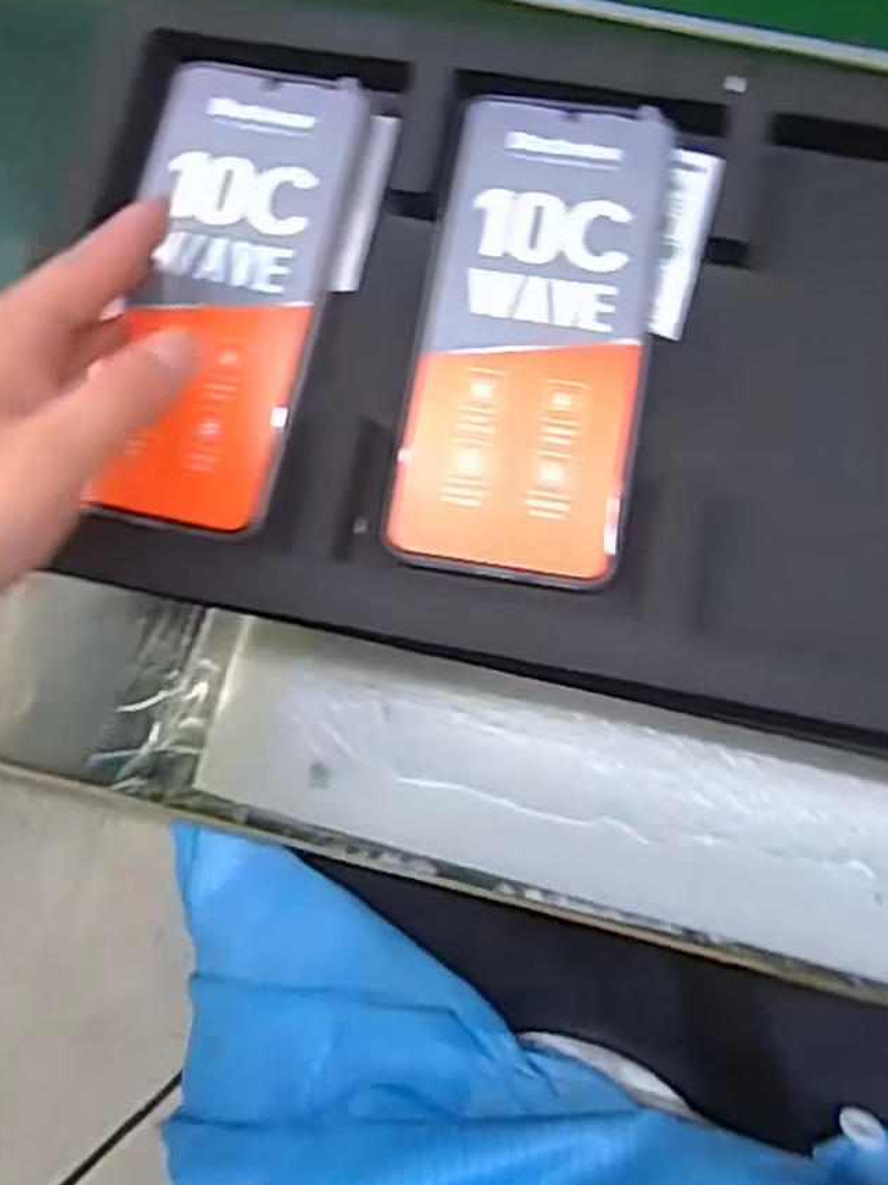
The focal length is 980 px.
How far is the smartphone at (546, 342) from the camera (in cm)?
34.3
